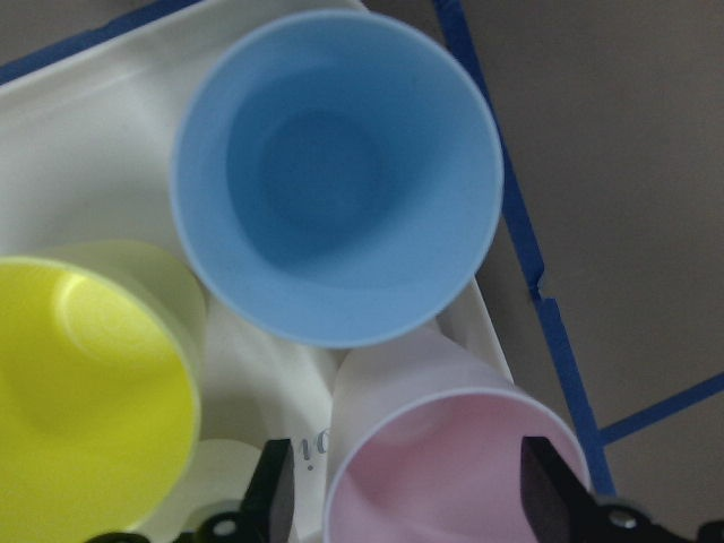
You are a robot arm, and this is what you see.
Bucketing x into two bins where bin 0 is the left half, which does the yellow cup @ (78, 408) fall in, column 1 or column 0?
column 0
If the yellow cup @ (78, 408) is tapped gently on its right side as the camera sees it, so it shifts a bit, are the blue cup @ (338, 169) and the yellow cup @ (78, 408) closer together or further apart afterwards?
further apart
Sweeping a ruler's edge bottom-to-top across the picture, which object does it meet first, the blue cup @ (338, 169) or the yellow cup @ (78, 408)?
the yellow cup
